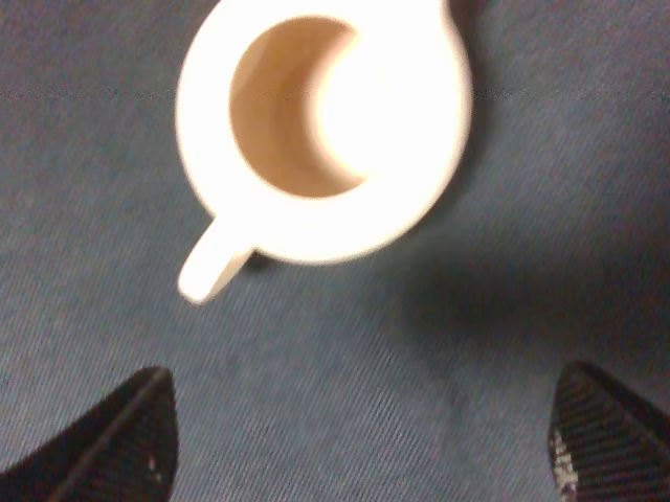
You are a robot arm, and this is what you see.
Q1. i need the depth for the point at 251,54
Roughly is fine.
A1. It's 0.20 m away.

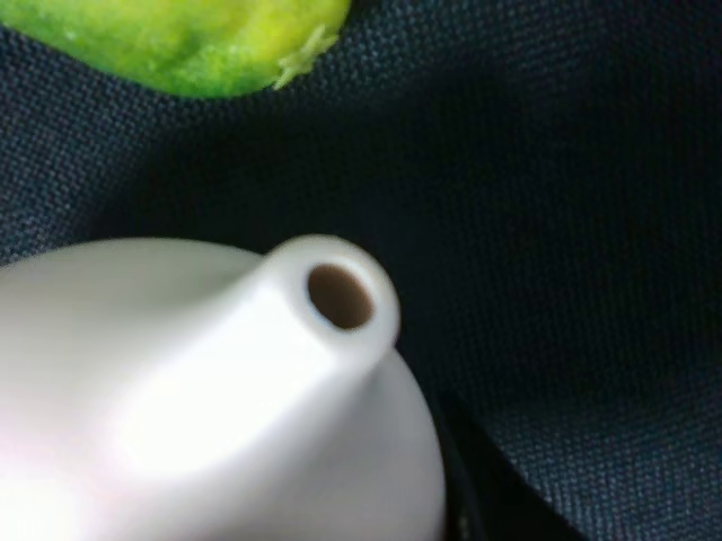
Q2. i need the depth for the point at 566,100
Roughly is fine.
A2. It's 0.12 m away.

